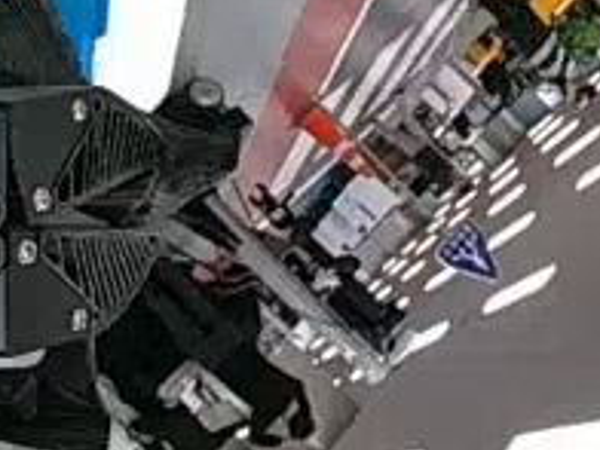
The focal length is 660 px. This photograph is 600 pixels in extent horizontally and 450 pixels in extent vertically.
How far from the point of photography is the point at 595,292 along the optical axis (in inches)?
192.61

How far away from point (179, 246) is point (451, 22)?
4.420 m

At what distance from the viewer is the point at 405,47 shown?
6.553 meters

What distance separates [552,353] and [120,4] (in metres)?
4.642

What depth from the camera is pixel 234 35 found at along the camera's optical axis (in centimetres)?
307.5

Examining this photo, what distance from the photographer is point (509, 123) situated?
35.933 feet

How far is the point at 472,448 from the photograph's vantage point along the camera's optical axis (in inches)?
178.98

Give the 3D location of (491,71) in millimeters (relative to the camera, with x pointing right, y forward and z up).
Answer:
(3178, 10698, 2536)

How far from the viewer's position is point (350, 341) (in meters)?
2.862

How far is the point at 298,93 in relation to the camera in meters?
4.789

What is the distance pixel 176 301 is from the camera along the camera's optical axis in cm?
461.2

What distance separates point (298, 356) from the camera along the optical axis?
25.669ft

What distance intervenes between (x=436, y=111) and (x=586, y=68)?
283.3cm

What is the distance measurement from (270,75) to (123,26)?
3.358 m

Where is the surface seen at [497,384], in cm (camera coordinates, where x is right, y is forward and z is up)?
(154.5, 502.0, -124.3)

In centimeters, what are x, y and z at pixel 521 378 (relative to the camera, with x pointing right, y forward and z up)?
(166.0, 478.4, -114.4)

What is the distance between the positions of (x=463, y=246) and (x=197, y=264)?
1.973 metres
